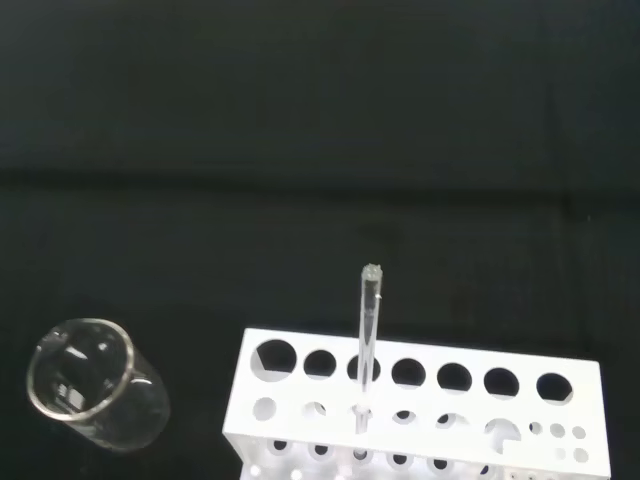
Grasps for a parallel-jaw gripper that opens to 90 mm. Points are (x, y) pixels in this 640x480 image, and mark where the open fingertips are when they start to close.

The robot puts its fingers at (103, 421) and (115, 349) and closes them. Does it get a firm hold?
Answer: No

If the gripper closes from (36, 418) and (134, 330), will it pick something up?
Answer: Yes

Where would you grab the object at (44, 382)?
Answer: [[41, 433], [146, 334]]

